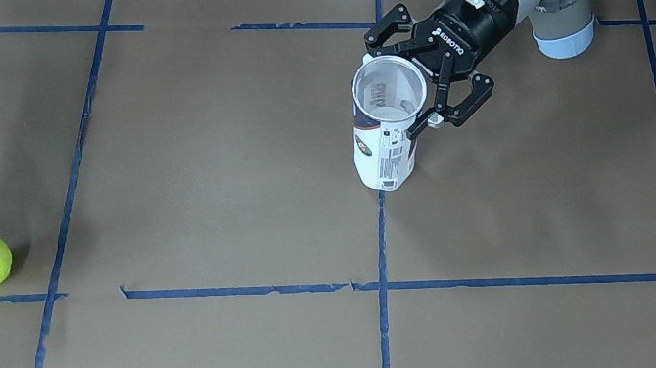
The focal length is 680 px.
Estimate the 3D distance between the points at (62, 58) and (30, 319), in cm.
37.8
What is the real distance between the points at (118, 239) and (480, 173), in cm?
46.7
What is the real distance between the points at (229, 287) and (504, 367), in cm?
34.6
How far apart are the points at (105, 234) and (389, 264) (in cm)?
35.6
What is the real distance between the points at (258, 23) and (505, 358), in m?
0.590
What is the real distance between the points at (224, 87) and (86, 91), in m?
0.185
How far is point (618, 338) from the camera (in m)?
0.819
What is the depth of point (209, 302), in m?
0.815
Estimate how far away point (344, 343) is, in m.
0.805
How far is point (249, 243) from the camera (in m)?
0.847
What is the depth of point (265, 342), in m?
0.803
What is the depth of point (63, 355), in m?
0.781
